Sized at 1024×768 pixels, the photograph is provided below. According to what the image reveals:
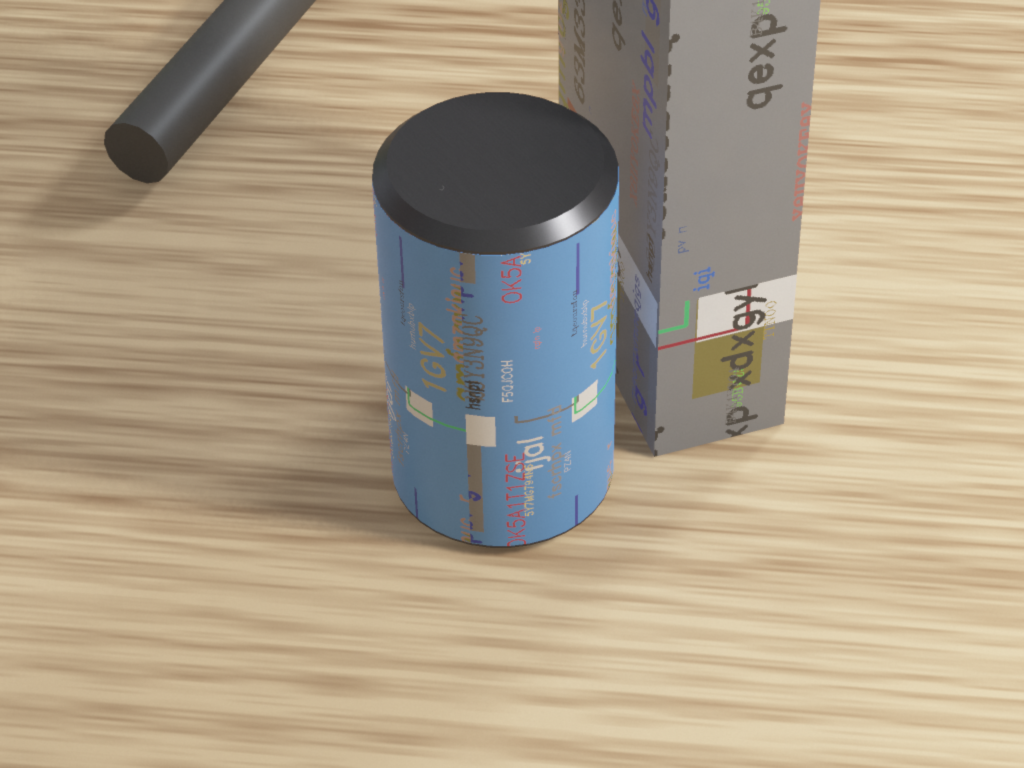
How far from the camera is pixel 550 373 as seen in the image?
0.69 metres

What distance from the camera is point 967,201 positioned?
0.85m

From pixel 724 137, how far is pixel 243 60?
9.85 inches

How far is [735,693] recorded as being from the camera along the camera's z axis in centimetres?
70.0

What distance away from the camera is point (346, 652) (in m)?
0.71

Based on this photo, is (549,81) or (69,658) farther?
(549,81)

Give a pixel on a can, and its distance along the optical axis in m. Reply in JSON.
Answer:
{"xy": [498, 315], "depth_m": 0.670}

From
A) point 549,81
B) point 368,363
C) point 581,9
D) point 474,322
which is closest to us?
point 474,322

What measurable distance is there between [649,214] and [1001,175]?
19.6cm

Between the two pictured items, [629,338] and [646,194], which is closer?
[646,194]

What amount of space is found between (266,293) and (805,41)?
0.23 meters

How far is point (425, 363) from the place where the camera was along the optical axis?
691 millimetres

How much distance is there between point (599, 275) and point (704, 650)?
113 mm

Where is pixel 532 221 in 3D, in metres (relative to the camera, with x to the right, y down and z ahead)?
(0.005, -0.042, 0.656)

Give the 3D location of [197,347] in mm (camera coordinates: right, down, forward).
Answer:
(-99, -12, 802)

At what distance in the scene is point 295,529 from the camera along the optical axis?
2.447 ft

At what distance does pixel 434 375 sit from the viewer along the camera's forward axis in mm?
692

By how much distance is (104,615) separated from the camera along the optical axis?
723 mm
